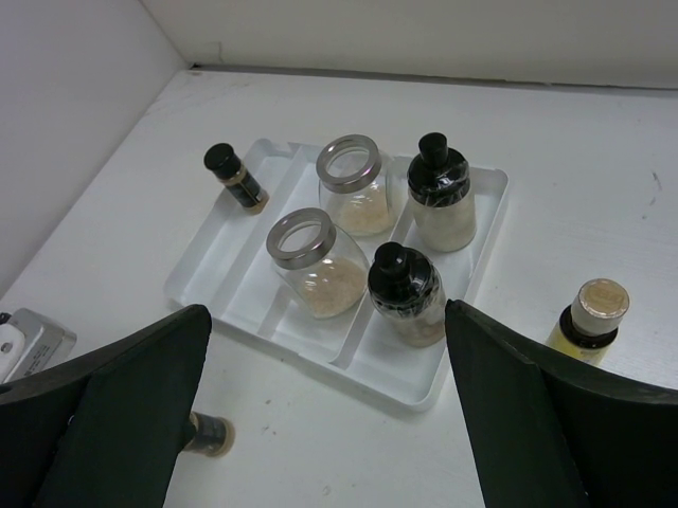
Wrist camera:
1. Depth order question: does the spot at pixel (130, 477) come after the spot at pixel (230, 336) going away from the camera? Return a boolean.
false
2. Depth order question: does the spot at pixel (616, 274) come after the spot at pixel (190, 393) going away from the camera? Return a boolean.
true
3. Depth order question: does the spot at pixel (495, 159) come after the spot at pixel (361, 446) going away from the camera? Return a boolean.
true
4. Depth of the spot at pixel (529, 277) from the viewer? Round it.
43 cm.
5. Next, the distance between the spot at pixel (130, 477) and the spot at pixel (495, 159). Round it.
About 51 cm.
